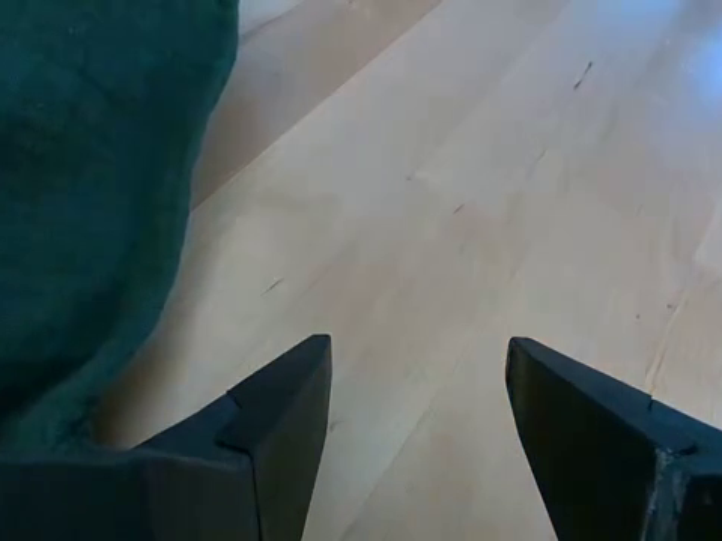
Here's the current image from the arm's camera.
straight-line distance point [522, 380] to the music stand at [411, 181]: Not in view
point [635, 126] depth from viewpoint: 199 mm
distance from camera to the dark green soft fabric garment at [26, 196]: 102 mm
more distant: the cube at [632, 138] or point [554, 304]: Not found
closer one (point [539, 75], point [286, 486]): Point [286, 486]
